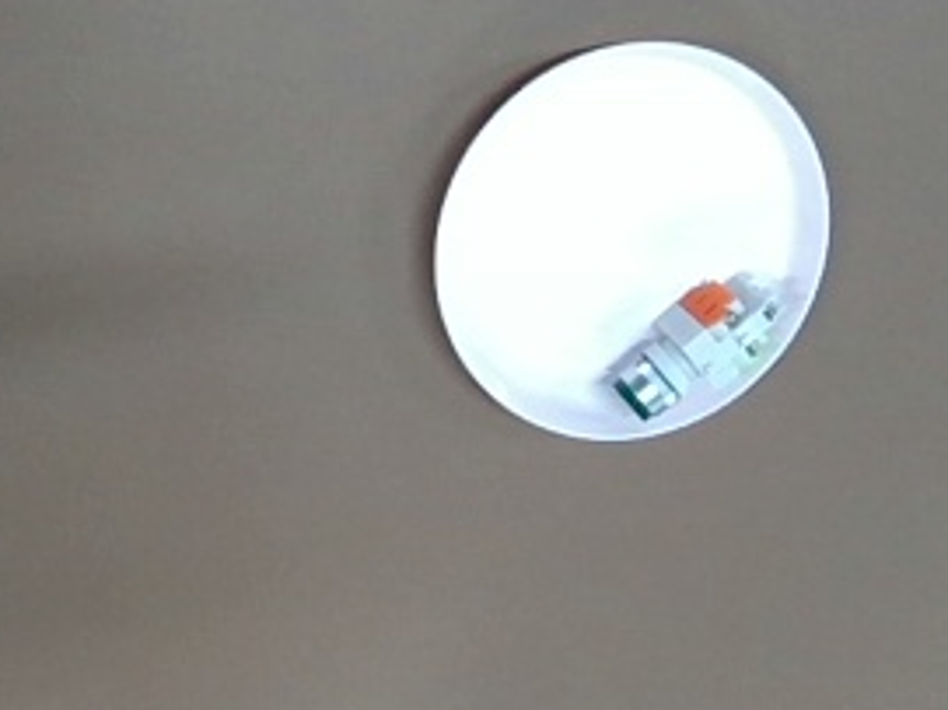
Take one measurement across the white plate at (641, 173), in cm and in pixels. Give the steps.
True size ≈ 18.5 cm
Opposite edges: (486, 388), (778, 96)
Size in the image = sqrt((778 - 486)^2 + (388 - 96)^2) = 413 px
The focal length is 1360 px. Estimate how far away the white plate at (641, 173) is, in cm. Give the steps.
Depth = focal length * true size / size in the image = 1360 * 18.5 / 413 = 60.9 cm
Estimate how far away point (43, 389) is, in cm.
59.8
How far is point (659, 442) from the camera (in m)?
0.662
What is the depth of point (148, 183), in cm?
57.6
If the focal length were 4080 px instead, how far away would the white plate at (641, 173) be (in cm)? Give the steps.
Depth = focal length * true size / size in the image = 4080 * 18.5 / 413 = 182.8 cm
